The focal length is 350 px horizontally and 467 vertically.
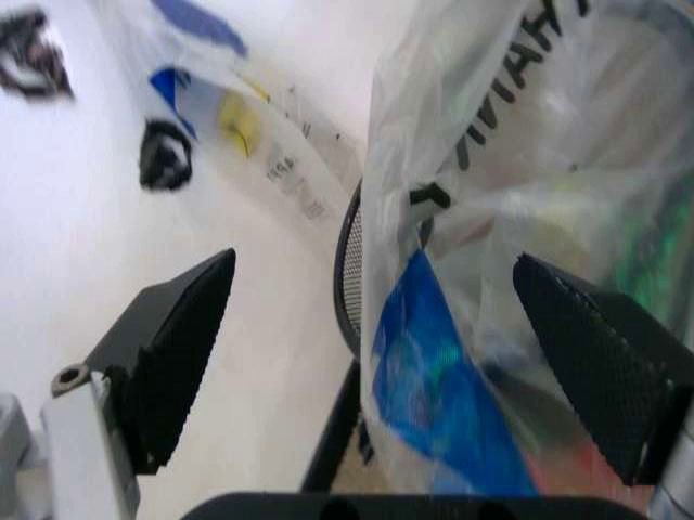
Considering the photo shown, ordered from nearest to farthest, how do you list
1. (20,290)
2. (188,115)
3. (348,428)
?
(20,290), (188,115), (348,428)

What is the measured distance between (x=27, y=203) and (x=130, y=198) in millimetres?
86

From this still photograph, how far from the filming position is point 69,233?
0.36m

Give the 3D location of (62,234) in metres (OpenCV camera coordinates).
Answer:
(-0.286, -0.022, 0.352)

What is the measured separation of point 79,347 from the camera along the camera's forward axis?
36.3 centimetres

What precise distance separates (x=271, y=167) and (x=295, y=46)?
0.14 m

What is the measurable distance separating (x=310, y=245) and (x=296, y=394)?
16.3 cm

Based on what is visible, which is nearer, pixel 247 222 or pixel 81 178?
pixel 81 178

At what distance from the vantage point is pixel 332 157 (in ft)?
1.73

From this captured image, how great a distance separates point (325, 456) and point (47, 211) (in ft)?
1.35

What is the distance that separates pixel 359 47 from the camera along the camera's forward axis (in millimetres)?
549

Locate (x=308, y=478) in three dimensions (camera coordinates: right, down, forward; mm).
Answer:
(-53, 238, 516)

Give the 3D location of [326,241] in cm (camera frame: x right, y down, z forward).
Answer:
(-2.6, -2.4, 52.2)

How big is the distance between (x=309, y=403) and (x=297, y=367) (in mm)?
47

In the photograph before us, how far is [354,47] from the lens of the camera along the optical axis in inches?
21.40

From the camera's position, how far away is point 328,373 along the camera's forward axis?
0.53 metres

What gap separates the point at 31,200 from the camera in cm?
33.8

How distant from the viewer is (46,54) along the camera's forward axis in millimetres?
341

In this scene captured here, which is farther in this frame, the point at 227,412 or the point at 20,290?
the point at 227,412

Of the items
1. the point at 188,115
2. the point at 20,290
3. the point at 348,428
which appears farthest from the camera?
the point at 348,428

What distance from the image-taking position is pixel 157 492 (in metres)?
0.41

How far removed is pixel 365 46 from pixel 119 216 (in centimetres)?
39.6

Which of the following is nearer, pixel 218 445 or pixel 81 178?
pixel 81 178
